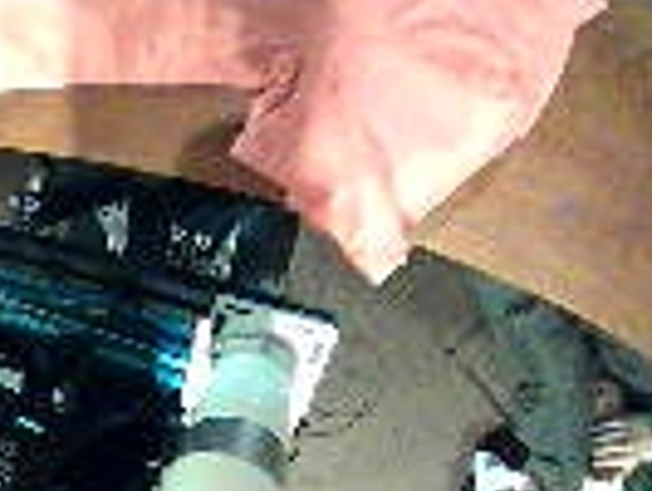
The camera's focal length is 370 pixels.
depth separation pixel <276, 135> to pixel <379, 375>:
93cm.
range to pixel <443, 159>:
30cm.
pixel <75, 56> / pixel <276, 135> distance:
19cm.
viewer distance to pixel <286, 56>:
28cm.
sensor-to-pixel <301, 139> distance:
29cm.
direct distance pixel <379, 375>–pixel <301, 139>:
106cm.
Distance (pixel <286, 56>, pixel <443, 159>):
14cm.
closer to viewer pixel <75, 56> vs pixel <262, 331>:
Pixel <75, 56>.
